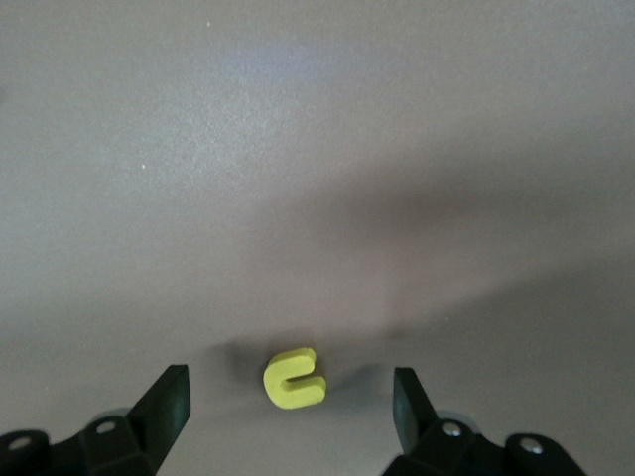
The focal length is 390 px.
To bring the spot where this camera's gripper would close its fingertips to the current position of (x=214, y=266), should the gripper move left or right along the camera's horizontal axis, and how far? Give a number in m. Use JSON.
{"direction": "left", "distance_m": 0.035}

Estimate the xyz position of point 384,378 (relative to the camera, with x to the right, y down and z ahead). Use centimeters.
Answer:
(2.8, 6.0, 16.7)

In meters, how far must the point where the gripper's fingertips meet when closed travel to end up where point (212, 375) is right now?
0.04

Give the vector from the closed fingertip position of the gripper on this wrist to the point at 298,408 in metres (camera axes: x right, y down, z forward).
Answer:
(0.001, 0.017, 0.010)

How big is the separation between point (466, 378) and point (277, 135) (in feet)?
0.42

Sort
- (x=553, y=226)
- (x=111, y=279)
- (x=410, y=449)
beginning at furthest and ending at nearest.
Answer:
(x=111, y=279), (x=553, y=226), (x=410, y=449)

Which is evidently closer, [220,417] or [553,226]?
[553,226]

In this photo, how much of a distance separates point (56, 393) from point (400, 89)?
0.21m

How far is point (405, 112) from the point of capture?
0.478 feet

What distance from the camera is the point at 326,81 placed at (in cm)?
14.7

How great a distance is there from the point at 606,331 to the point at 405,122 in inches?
4.58

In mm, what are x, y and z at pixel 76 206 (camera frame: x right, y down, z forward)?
(-107, -14, 167)

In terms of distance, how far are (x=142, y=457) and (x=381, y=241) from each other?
10.7cm

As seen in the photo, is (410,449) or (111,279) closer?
(410,449)

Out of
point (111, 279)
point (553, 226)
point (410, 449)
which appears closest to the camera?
point (410, 449)

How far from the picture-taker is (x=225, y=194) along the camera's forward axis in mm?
159

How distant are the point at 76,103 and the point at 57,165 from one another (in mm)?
28

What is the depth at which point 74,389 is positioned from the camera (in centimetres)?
18.5

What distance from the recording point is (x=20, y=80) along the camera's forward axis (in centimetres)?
16.0

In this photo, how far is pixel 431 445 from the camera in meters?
0.10

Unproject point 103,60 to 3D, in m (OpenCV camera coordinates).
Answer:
(-0.088, -0.073, 0.155)

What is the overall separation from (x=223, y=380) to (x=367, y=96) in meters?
0.14

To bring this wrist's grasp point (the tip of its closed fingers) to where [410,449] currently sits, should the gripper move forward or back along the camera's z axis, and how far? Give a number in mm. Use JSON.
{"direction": "back", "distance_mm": 41}

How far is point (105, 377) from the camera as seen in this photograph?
18.2 cm

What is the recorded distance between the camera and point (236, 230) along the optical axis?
16.2 centimetres

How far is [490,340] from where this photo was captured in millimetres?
159

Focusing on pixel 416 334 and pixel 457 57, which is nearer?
pixel 457 57
